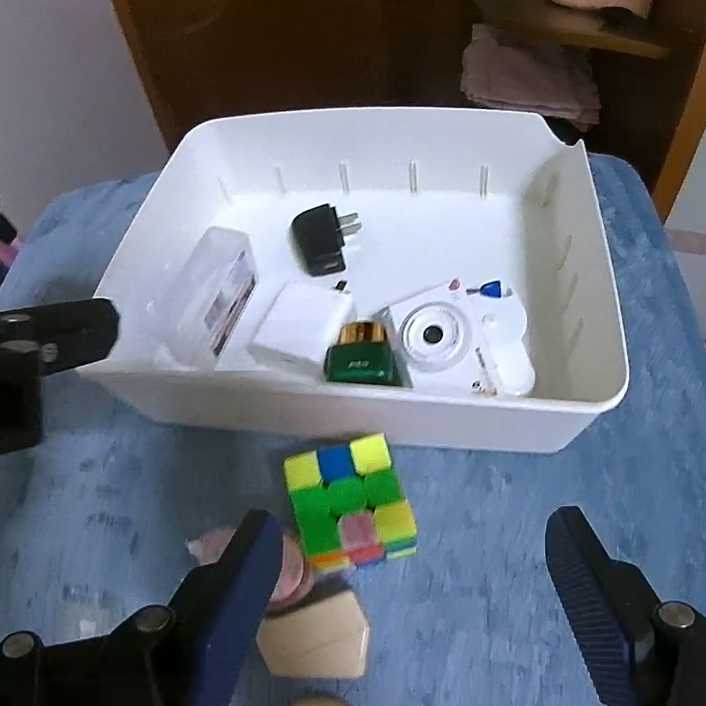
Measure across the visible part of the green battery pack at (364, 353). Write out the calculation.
True size ≈ 3.9 cm
Edges: (327, 353), (392, 353)
Apparent size = 392 − 327 = 65 px
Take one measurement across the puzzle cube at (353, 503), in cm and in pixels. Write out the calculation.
True size ≈ 5.4 cm
Edges: (294, 520), (403, 490)
Apparent size = √((403 − 294)² + (520 − 490)²) = 113 px
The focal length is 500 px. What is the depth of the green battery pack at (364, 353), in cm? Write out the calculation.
Depth = focal length × true size ÷ apparent size = 500 × 3.9 ÷ 65 = 30.0 cm
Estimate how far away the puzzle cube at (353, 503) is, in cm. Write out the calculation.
Depth = focal length × true size ÷ apparent size = 500 × 5.4 ÷ 113 = 23.9 cm
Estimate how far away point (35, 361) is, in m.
0.07
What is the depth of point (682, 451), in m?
0.29
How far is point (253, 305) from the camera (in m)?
0.36
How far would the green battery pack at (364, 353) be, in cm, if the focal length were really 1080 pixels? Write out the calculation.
Depth = focal length × true size ÷ apparent size = 1080 × 3.9 ÷ 65 = 64.8 cm
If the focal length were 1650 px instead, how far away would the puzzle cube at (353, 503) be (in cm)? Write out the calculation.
Depth = focal length × true size ÷ apparent size = 1650 × 5.4 ÷ 113 = 78.8 cm
